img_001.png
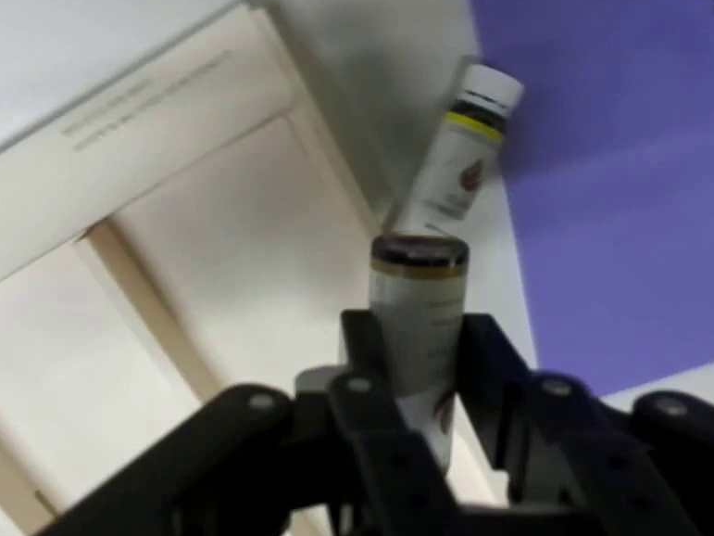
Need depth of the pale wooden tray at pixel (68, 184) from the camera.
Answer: 222 mm
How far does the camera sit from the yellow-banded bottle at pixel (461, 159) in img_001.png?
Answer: 257 mm
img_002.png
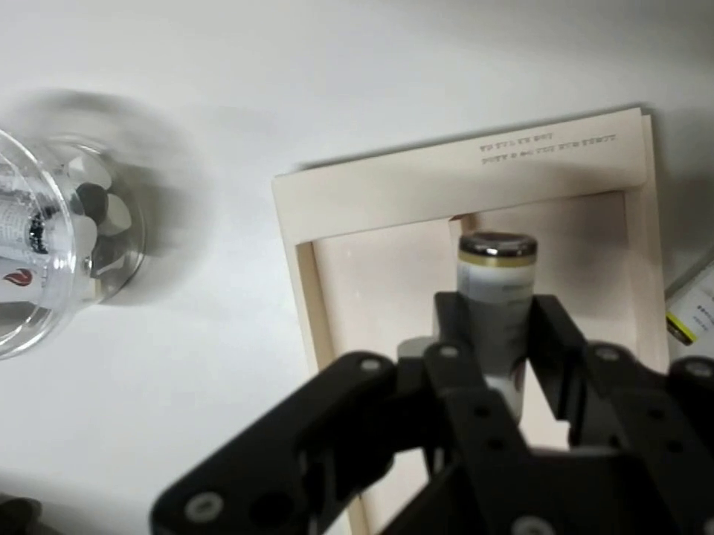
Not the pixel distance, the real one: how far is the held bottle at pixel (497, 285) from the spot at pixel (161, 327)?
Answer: 247 mm
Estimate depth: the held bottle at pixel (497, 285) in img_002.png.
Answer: 152 mm
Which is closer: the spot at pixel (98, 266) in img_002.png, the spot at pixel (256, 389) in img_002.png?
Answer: the spot at pixel (98, 266) in img_002.png
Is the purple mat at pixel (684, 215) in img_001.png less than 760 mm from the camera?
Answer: yes
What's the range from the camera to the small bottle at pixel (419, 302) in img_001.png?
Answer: 159 mm
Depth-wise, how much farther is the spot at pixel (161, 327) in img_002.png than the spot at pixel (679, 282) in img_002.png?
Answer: 64 mm
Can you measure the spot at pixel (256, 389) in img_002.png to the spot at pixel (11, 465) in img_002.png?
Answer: 184 mm
